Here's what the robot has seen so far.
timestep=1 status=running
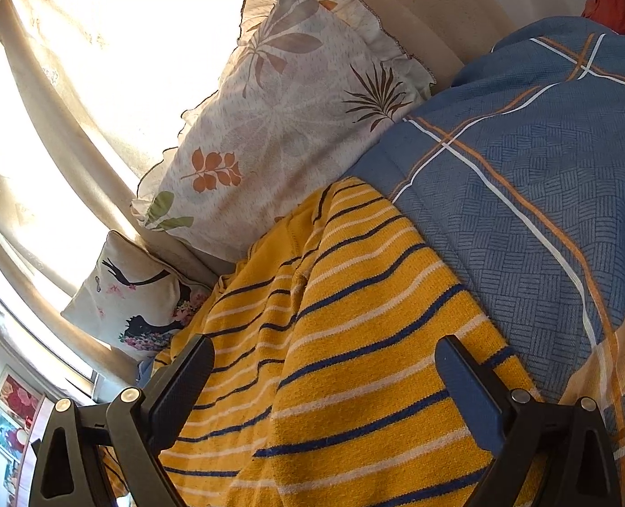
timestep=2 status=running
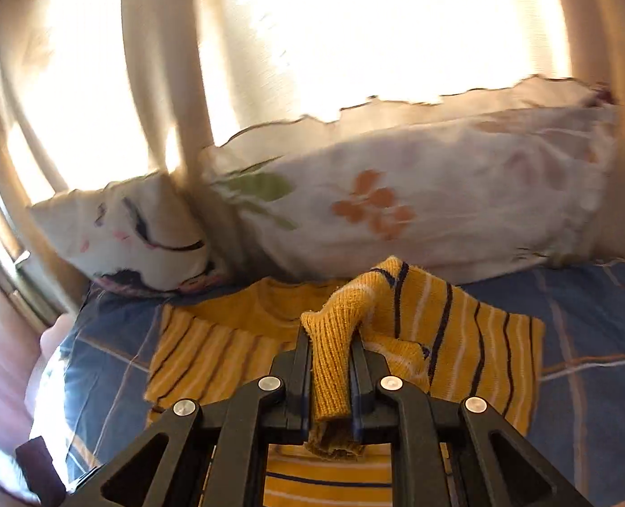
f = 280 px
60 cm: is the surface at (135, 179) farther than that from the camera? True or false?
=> false
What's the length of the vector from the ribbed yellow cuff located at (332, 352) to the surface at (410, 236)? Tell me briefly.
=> Roughly 23.3 cm.
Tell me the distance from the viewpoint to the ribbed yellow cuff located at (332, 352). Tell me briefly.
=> 9.1 cm or so.
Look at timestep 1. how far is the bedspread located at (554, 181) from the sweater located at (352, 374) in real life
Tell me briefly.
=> Somewhere around 15.2 cm.
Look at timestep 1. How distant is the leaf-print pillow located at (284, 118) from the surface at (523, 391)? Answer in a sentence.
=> The distance is about 34.3 cm.
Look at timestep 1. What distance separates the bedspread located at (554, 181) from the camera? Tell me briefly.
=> 10.3 cm from the camera.
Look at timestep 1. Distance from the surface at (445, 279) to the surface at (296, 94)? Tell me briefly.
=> Straight line: 27.7 cm.
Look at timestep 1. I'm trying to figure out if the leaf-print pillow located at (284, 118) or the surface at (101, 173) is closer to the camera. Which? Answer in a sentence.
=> The leaf-print pillow located at (284, 118) is closest.
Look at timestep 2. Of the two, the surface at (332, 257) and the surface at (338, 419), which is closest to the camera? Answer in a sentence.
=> Pretty sure it's the surface at (338, 419).
